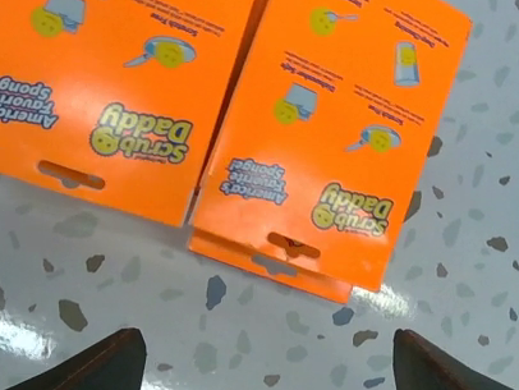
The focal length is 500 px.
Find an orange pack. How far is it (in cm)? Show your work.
Location: (341, 92)
Opposite edges: (236, 86), (426, 153)
Apparent span = sqrt((426 - 236)^2 + (153 - 86)^2) = 201 px
Physical span ≈ 10.1 cm
Depth = focal length * physical span / apparent span = 500 * 10.1 / 201 = 25.1 cm
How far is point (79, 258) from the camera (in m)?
0.291
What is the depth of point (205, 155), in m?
0.226
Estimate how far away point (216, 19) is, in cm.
22.2
